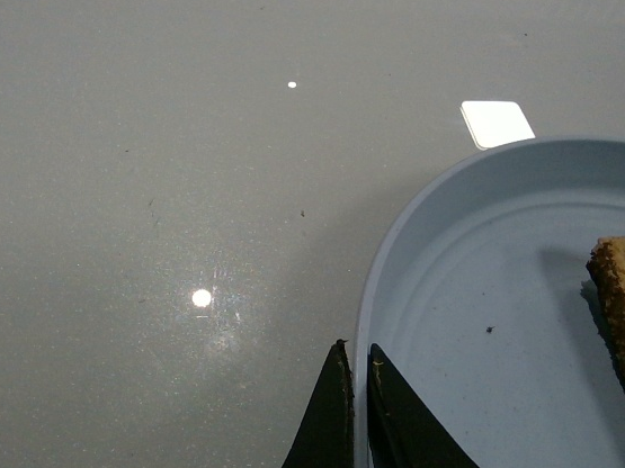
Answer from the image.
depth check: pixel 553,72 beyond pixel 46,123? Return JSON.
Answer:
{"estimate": true}
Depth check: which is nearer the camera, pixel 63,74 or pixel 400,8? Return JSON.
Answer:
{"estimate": "pixel 63,74"}
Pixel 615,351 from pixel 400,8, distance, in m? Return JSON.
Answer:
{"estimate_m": 0.201}
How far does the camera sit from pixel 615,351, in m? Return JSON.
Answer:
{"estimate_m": 0.128}
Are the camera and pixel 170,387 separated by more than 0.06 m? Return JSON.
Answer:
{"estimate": true}
